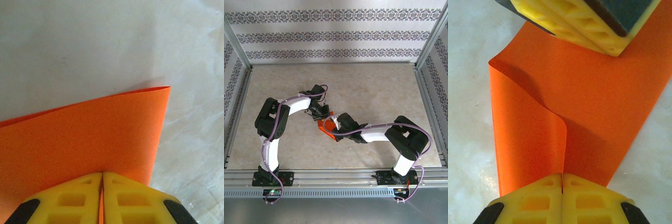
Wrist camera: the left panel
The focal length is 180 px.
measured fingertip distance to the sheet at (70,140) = 4 centimetres
